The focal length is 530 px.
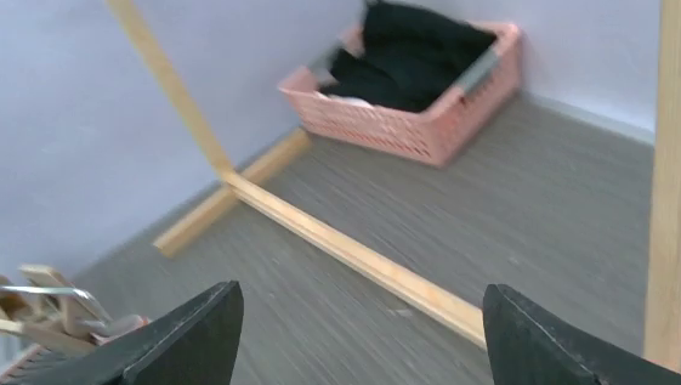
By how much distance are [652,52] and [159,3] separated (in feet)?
2.05

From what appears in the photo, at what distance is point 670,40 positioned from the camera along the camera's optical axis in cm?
16.1

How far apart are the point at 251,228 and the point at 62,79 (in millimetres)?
325

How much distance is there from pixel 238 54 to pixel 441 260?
1.603 ft

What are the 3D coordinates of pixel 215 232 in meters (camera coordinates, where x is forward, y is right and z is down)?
(0.726, -0.169, 0.056)

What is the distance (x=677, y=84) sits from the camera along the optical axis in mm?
166

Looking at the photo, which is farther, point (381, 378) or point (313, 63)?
point (313, 63)

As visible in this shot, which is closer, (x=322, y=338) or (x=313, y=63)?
(x=322, y=338)

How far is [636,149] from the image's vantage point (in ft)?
1.85

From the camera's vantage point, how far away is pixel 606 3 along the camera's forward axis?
1.809 ft

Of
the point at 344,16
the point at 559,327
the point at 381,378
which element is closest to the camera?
the point at 559,327

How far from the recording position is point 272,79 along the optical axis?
889 mm

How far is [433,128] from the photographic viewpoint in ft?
2.03

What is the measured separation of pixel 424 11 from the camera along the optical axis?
0.77m

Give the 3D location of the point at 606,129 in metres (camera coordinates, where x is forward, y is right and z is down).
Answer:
(0.606, 0.314, -0.074)

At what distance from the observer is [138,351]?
0.09 m

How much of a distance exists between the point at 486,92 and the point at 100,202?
1.937 ft

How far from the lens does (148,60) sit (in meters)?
0.64

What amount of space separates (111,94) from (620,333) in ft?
2.33

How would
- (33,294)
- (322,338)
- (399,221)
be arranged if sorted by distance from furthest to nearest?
(399,221), (322,338), (33,294)

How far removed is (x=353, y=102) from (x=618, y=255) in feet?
1.23

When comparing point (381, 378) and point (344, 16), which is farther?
point (344, 16)

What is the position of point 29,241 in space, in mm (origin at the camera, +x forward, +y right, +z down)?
(790, -456, 73)
